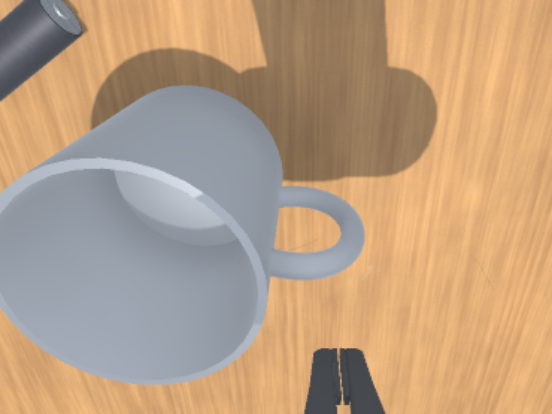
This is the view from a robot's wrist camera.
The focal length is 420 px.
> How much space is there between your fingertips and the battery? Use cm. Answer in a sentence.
The battery is 17.8 cm away.
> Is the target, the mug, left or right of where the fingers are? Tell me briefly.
Going by the photo, left.
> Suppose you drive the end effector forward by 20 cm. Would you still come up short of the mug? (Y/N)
N
